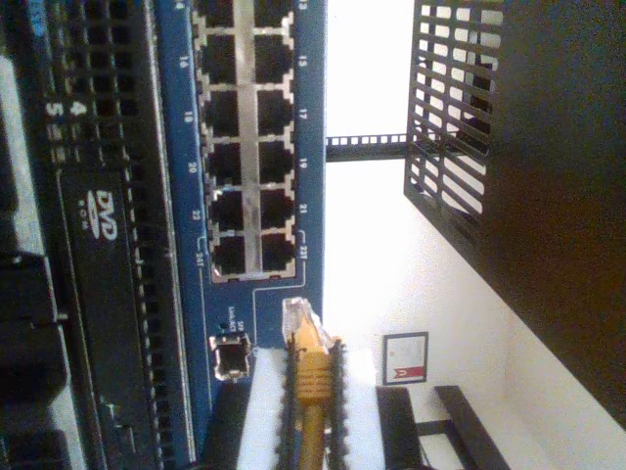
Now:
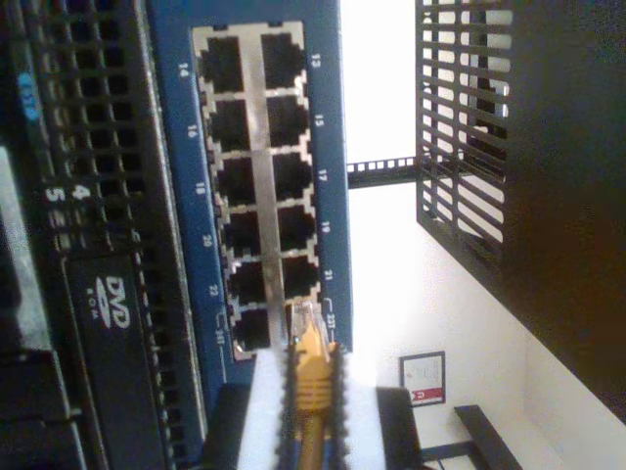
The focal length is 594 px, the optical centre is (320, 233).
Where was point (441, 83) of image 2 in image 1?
[436, 58]
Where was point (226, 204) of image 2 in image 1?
[211, 134]
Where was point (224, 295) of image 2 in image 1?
[205, 220]
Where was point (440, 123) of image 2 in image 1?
[432, 98]
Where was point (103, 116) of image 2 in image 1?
[102, 38]
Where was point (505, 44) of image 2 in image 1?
[497, 20]
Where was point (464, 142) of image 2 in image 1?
[453, 116]
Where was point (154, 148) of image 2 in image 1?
[147, 73]
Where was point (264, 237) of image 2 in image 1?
[245, 168]
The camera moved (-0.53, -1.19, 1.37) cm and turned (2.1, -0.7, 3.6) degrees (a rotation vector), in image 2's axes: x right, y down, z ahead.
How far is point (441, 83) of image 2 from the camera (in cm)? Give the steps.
In image 1: (436, 58)
Lens distortion: small
Corrected for the turn = (436, 58) rotated by (-2.1, 0.7, -3.6) degrees = (432, 74)
Parallax in x = 432 - 441 = -9 px, too small to triangulate
Depth by eye ≈ 50.9 cm
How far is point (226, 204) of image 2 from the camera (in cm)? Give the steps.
In image 1: (211, 134)
Lens distortion: small
Corrected for the turn = (211, 134) rotated by (-2.1, 0.7, -3.6) degrees = (214, 163)
Parallax in y = 163 - 204 = -41 px
Pixels from centre = 163 - 233 = -70 px
Depth = (focal length × move down - pixels from centre × move ahead) / parallax = (594 × (-1.19) - (-70) × 1.37) / (-41) = (-706.86 - (-95.9)) / (-41) = -610.96 / (-41) = 14.9 cm
